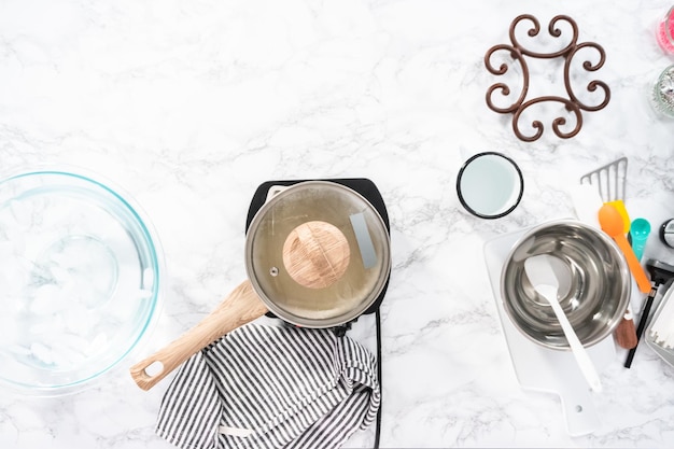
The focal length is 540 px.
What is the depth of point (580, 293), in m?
0.799
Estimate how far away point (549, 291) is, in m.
0.783
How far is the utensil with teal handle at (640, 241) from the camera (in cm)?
87.7
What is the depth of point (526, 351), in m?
0.874
